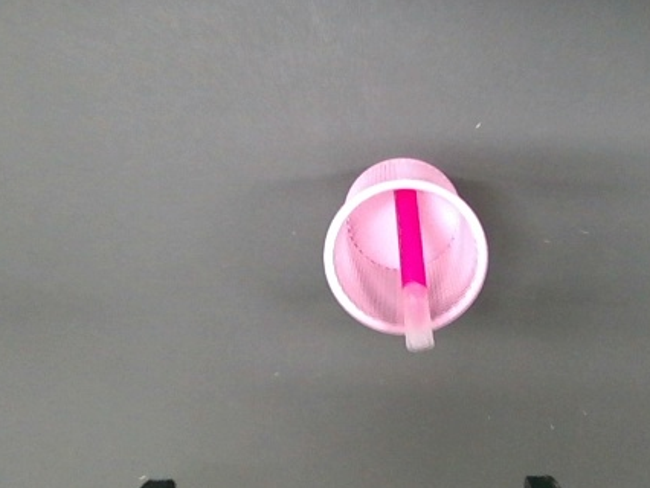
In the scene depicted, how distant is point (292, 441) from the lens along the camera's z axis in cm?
48.0

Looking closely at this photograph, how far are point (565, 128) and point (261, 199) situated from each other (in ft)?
0.695

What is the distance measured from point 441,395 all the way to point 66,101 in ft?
1.113

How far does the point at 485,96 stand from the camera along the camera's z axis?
15.20 inches

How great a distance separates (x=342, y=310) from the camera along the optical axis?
0.442 m

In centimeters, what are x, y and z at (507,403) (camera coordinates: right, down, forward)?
(14.5, 12.7, 45.0)

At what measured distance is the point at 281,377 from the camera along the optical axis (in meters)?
0.464

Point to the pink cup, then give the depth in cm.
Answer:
(342,282), 33.8 cm

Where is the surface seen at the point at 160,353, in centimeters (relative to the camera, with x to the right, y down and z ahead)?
(-12.6, 8.5, 46.8)

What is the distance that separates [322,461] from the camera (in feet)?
1.585

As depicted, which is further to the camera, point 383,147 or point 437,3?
point 383,147

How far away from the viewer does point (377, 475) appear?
0.482 metres

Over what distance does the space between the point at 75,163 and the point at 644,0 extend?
1.272ft

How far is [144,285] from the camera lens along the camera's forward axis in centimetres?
45.2

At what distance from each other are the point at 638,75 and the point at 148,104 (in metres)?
0.321

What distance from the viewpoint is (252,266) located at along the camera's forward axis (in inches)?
17.27

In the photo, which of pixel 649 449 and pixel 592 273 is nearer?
pixel 592 273

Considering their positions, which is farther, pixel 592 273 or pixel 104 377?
pixel 104 377
